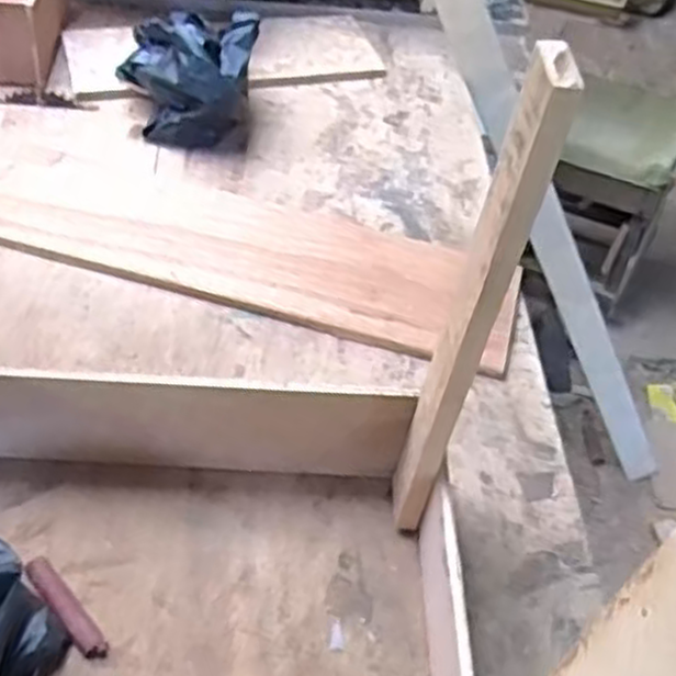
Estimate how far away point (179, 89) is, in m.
1.090
